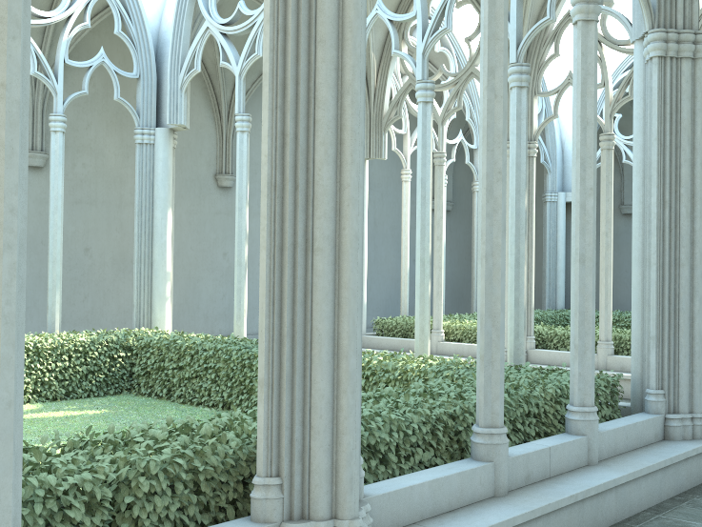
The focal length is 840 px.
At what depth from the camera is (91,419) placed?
994 cm

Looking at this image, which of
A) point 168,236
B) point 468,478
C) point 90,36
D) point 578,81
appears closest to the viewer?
point 468,478

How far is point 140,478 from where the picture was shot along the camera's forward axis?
4.07m

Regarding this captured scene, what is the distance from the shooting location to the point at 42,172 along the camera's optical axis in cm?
1666

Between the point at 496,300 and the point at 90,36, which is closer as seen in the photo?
the point at 496,300

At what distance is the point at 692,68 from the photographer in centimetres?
763

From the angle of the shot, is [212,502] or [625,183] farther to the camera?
[625,183]

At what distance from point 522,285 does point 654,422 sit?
2.10 meters

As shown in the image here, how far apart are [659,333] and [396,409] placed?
2.99 meters

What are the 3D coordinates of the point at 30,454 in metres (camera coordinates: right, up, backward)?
(-1.56, -0.93, -4.19)

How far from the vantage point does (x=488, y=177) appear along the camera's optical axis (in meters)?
5.61

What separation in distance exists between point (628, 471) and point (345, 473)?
3.00m

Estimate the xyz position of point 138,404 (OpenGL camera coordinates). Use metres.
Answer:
(-2.75, -1.83, -11.04)

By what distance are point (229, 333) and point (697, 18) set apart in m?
14.2

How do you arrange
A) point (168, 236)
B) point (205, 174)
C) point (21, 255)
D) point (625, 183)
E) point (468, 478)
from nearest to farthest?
point (21, 255) → point (468, 478) → point (168, 236) → point (205, 174) → point (625, 183)

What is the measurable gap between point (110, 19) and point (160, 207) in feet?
20.9

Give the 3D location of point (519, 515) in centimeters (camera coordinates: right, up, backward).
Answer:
(103, -154, -513)

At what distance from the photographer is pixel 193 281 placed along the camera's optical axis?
1923 centimetres

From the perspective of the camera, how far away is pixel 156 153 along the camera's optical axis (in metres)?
13.4

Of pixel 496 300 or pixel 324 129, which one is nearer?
pixel 324 129

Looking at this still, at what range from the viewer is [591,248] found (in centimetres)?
653

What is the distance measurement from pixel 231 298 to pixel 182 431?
15.2m

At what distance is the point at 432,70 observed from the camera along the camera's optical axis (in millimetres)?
20300
